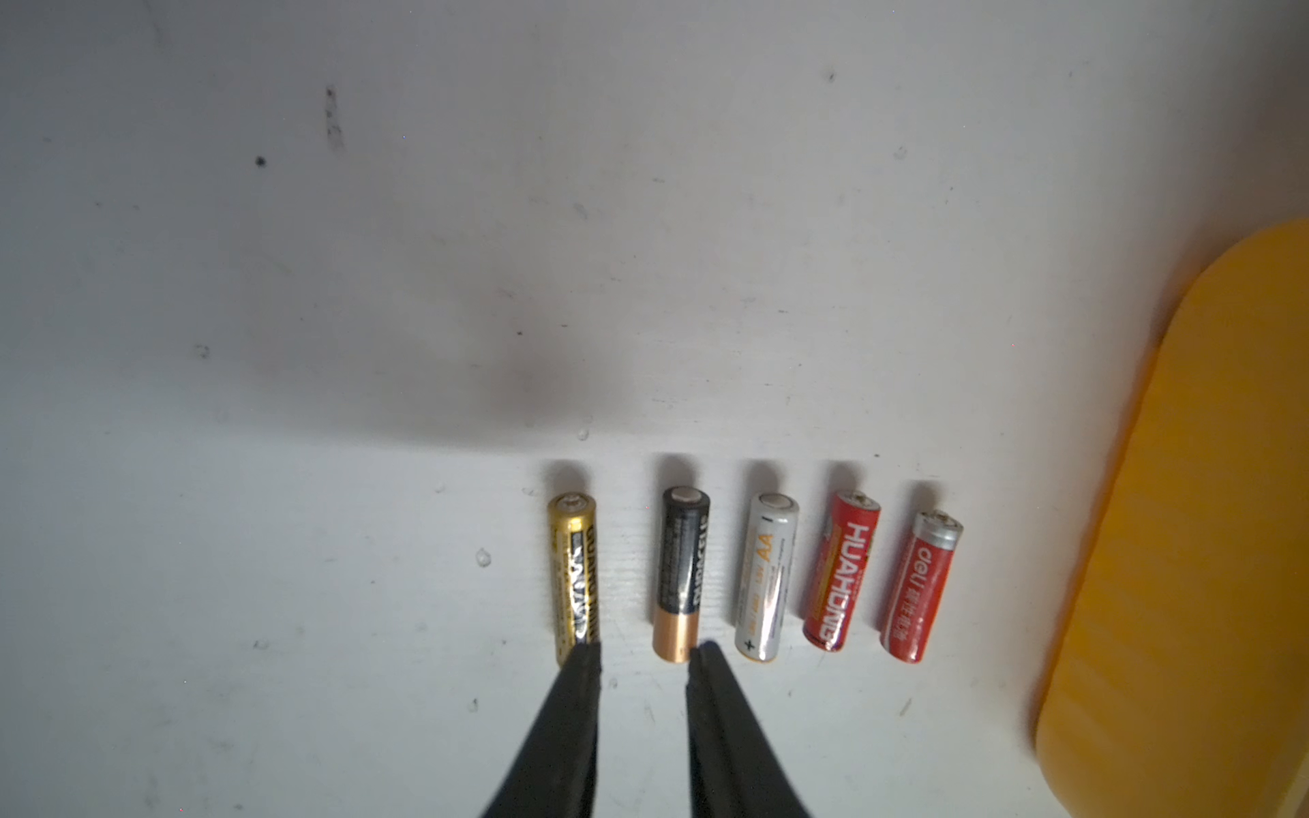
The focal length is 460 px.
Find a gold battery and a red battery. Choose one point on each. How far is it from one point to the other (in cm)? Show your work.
Gold battery: pixel (570, 506), depth ≈ 12.4 cm
Red battery: pixel (852, 518), depth ≈ 13.8 cm
Difference across the image ≈ 8.3 cm
Depth difference = 13.8 - 12.4 = 1.4 cm
Distance = √(difference across the image² + depth difference²) = √(8.3² + 1.4²) = 8.4 cm
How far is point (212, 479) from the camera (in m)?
0.12
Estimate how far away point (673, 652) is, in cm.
13.6
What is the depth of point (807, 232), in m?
0.13
